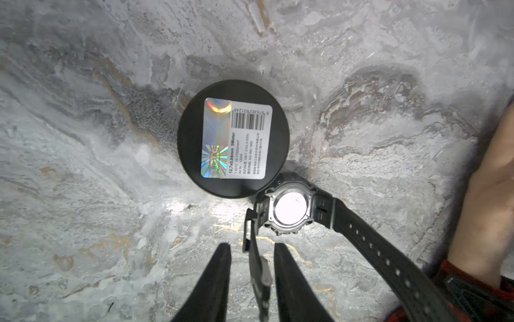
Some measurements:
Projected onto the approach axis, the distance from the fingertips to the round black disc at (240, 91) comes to 7 cm.
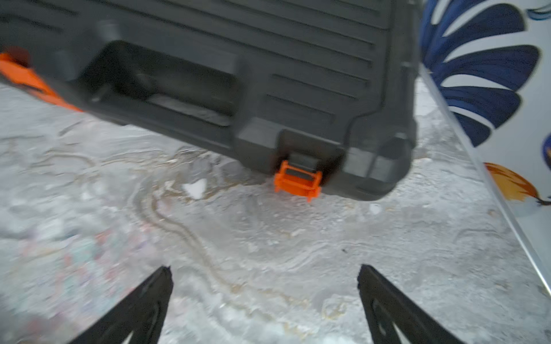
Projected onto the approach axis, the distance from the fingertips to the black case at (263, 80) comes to 8 cm.
